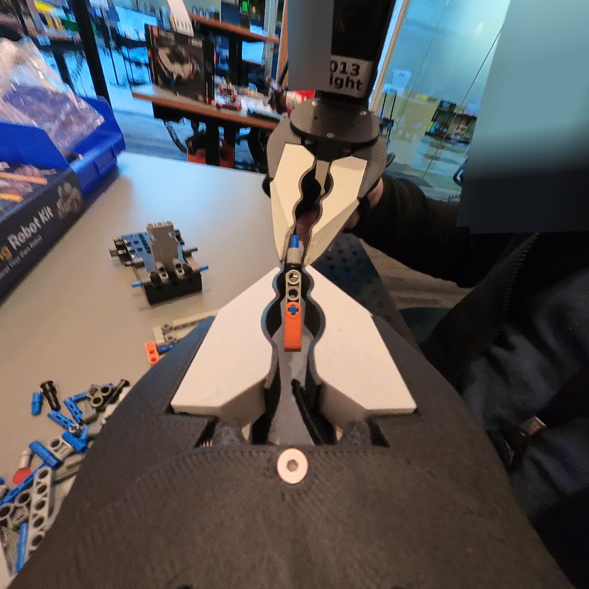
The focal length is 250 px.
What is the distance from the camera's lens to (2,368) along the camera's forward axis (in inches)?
7.54

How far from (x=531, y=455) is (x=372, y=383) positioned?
220 millimetres

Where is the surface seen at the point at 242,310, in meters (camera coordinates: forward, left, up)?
(0.098, 0.021, -0.006)

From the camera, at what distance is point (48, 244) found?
285mm

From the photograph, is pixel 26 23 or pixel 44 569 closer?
pixel 44 569

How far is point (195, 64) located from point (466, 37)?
131.48 inches

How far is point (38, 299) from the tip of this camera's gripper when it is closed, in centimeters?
26.6

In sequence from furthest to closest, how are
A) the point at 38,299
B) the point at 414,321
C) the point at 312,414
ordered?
1. the point at 414,321
2. the point at 38,299
3. the point at 312,414

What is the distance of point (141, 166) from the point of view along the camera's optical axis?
1.658ft

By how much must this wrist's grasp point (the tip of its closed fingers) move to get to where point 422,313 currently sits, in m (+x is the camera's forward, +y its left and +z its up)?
(0.321, -0.245, -0.053)

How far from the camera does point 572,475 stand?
16.6cm

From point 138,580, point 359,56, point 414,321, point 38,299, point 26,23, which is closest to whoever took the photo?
point 138,580

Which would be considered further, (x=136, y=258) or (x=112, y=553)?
(x=136, y=258)

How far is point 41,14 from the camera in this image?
7.069ft

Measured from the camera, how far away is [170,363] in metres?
0.076

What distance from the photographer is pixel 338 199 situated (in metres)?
0.168

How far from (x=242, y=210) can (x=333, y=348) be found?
0.425 metres

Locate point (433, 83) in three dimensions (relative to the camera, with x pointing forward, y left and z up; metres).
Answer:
(3.132, -1.767, 2.677)

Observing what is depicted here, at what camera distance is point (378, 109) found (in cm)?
362.5

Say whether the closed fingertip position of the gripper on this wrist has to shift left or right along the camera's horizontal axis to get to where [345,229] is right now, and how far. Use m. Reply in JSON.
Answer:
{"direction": "right", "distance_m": 0.061}

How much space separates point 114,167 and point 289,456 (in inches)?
24.06

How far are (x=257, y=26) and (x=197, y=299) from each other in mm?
6095

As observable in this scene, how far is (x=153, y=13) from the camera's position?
4.471 metres

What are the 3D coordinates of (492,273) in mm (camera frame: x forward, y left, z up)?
(245, -196, 21)

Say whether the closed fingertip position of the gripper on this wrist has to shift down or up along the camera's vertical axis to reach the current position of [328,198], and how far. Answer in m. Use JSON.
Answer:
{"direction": "up", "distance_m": 0.050}

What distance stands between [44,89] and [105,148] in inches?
4.12

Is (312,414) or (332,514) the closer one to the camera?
(332,514)
